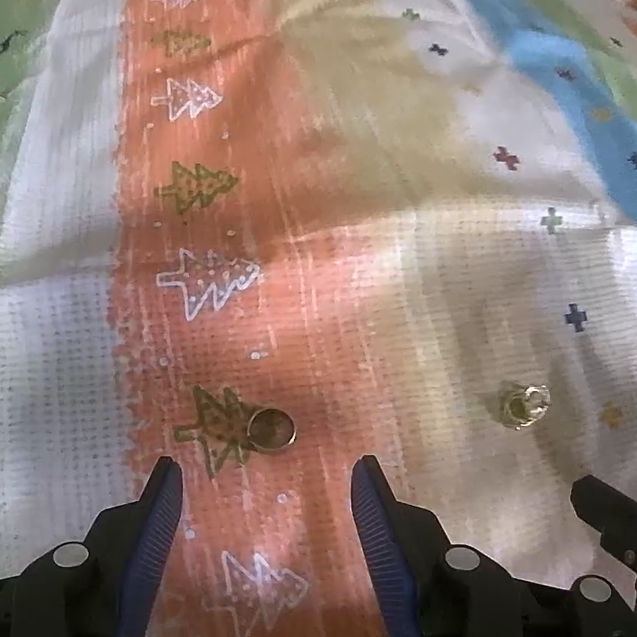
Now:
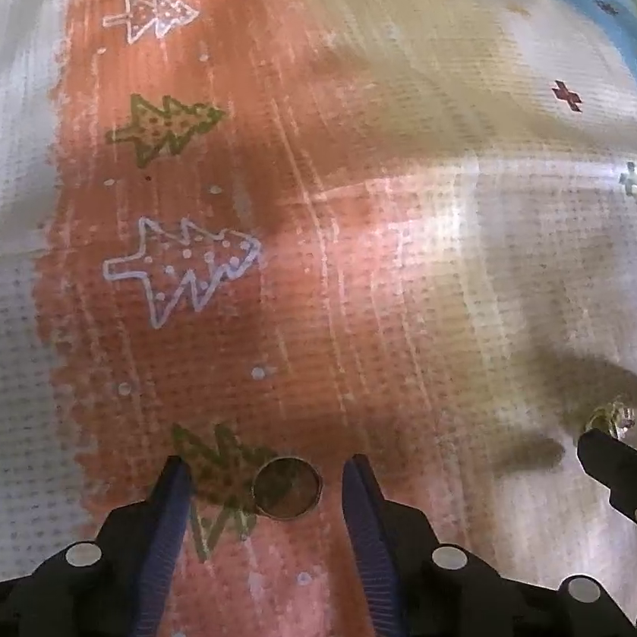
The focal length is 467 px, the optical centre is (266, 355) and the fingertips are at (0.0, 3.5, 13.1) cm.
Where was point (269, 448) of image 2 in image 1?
[261, 405]
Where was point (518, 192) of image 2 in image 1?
[449, 234]
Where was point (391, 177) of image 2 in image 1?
[350, 225]
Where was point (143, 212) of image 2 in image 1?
[182, 244]
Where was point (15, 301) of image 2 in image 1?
[93, 296]
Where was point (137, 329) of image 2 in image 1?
[175, 320]
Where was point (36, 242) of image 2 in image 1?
[109, 259]
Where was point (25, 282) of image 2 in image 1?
[102, 284]
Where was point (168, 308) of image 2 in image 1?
[197, 307]
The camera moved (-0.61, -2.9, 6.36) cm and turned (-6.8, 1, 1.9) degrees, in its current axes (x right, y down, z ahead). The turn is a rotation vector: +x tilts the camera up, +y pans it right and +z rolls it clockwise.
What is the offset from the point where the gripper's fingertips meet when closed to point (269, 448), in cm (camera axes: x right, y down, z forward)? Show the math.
In image 1: (261, 405)
Lens distortion: small
Without the rotation = (261, 405) rotated by (6.8, -1, -1.9) degrees = (254, 350)
Disparity in y = 350 − 448 = -98 px
Pixels from centre = 350 − 355 = -5 px
Depth = (focal length × move down − pixels from centre × move ahead) ÷ disparity = (467 × (-2.9) − (-5) × 6.36) ÷ (-98) = (-1354.3 − (-31.8)) ÷ (-98) = -1322.5 ÷ (-98) = 13.5 cm
Right of the camera = (x − centre x) × depth ÷ focal length = (269 − 266) × 13.5 ÷ 467 = 0.1 cm
Down from the camera = (y − centre y) × depth ÷ focal length = (448 − 355) × 13.5 ÷ 467 = 2.7 cm
Offset = (right, down, depth) − fingertips = (0.1, 2.7, 13.5) − (0.0, 3.5, 13.1) = (0.1, -0.8, 0.4) cm
Is that point where the fingertips would close? maybe
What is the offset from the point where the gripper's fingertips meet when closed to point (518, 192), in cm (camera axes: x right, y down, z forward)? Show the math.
In image 1: (449, 234)
Lens distortion: too large to triangulate
Depth ≈ 14.5 cm
Right of the camera ≈ 9.2 cm
Down from the camera ≈ -6.0 cm
Offset = (right, down, depth) − fingertips = (9.2, -6.0, 14.5) − (0.0, 3.5, 13.1) = (9.2, -9.5, 1.4) cm
Is that point where the fingertips would close? no
